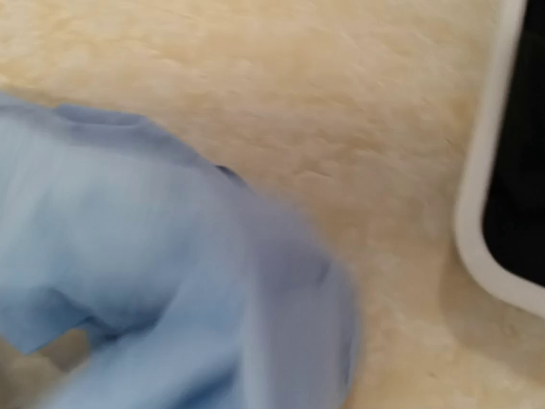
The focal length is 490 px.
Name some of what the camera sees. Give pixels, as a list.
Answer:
- blurred blue shirt (155,286)

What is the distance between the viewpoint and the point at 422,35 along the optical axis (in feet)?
1.27

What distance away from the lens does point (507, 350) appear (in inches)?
12.24

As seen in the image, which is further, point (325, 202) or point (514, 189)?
point (325, 202)

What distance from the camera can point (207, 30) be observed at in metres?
0.38

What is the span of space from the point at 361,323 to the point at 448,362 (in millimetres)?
65

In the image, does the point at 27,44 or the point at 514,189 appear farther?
the point at 27,44

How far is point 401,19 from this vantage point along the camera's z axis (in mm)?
393

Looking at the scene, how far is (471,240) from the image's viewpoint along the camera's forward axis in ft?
0.75

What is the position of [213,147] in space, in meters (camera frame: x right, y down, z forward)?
(-0.043, -0.042, 0.352)

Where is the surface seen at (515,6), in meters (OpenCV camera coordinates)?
(0.152, -0.123, 0.273)

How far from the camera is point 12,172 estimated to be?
0.27 metres

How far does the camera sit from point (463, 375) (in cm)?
30.5

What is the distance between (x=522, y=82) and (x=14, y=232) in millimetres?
310

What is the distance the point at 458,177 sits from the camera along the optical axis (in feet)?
1.15

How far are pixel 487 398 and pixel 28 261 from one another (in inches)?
12.06

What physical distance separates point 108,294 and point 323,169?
0.567 feet
